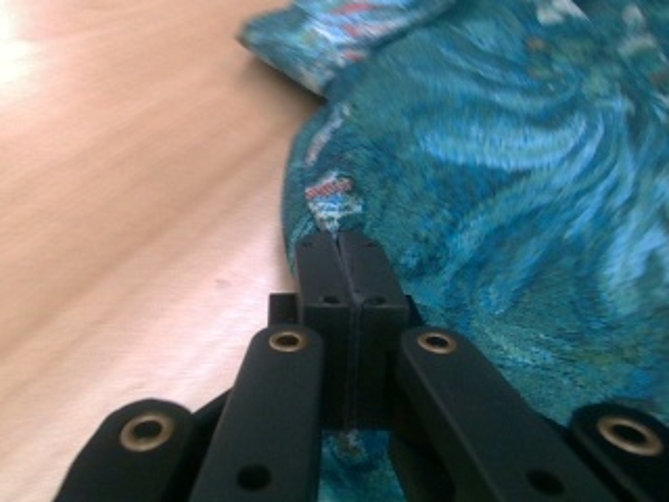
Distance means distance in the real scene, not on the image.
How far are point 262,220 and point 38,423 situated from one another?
0.079 m

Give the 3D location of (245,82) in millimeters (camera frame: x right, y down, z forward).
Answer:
(-33, -63, 167)

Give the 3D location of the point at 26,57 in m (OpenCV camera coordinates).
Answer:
(-0.116, -0.073, 0.159)

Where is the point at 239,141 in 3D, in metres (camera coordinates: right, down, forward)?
(-0.033, -0.037, 0.153)

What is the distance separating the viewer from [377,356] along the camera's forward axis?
83 millimetres

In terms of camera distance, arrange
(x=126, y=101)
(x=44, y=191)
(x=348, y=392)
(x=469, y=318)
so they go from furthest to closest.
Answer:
(x=126, y=101) > (x=44, y=191) > (x=469, y=318) > (x=348, y=392)

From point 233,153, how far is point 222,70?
4.1 centimetres

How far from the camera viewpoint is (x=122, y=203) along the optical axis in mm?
135

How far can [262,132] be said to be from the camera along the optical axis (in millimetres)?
155

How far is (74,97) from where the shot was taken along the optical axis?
0.153 m

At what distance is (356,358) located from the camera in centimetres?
8.3

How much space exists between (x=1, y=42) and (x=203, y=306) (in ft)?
0.452

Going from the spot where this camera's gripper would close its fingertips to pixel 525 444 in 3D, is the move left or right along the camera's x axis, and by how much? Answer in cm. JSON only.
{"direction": "right", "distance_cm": 2.3}

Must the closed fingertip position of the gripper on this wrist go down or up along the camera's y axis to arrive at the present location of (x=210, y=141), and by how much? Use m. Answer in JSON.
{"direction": "up", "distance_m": 0.045}

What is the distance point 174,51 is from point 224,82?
0.087 feet

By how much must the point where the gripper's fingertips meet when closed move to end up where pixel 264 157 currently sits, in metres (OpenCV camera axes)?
(-0.022, -0.039, 0.036)

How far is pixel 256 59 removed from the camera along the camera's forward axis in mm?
173

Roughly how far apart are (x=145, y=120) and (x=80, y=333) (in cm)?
7.7

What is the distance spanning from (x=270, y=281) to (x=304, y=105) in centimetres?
7.1

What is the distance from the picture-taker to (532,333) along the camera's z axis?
0.356ft

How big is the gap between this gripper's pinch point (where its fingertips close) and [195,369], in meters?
0.042

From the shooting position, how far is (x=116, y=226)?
0.131 m

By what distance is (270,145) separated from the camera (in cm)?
15.3

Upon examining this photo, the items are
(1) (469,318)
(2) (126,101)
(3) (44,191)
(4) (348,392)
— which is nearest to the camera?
(4) (348,392)

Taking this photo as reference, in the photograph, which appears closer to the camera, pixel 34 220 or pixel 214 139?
pixel 34 220

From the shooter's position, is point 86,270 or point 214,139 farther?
point 214,139
